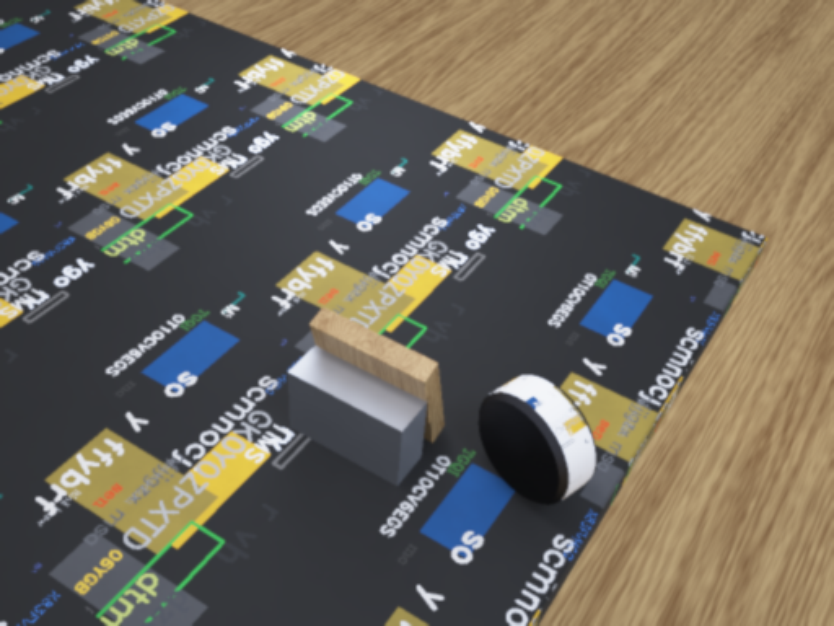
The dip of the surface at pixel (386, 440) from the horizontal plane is 90 deg.
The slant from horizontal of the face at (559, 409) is 16 deg.
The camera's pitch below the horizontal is 43 deg.
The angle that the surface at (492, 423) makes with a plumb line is 0 deg.
